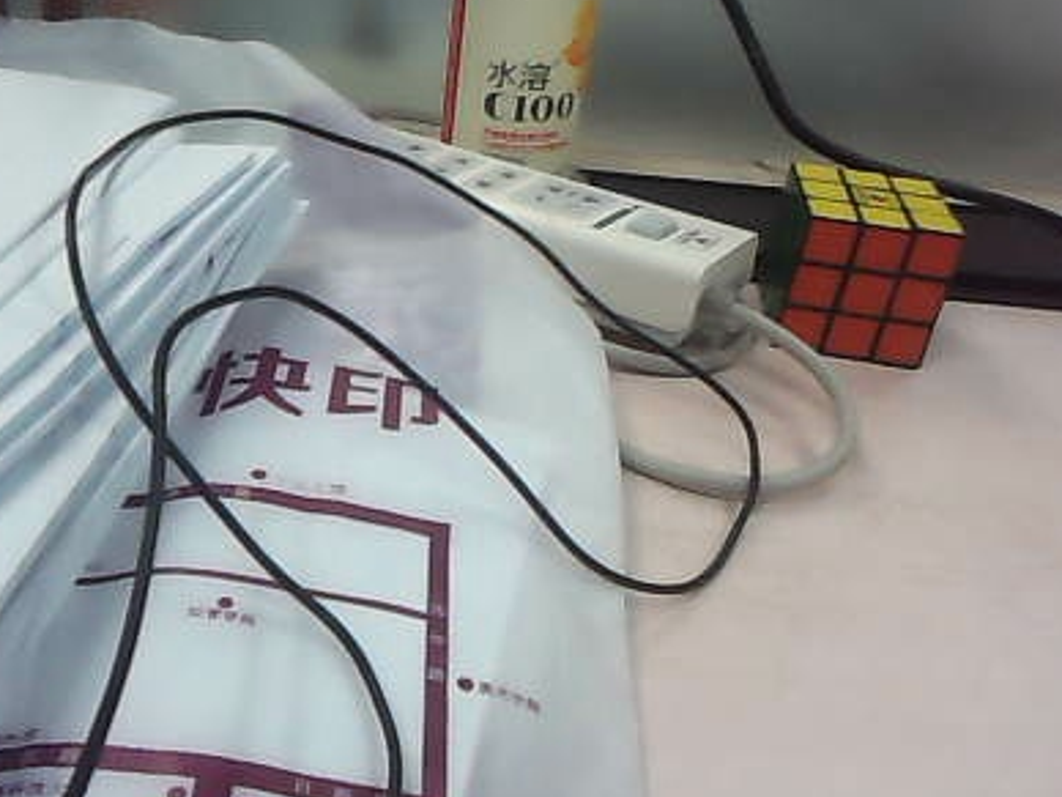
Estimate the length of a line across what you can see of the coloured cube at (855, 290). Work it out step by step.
True size: about 7.6 cm
Opposite edges: (845, 357), (874, 173)
Size in the image = sqrt((874 - 845)^2 + (357 - 173)^2) = 186 px
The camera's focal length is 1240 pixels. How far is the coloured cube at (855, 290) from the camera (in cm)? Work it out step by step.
Distance = focal length * true size / size in the image = 1240 * 7.6 / 186 = 50.7 cm
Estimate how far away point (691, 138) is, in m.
0.679
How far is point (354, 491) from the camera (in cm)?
33.9
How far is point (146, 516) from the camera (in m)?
0.288
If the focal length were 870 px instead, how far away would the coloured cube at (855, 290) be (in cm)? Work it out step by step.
Distance = focal length * true size / size in the image = 870 * 7.6 / 186 = 35.5 cm
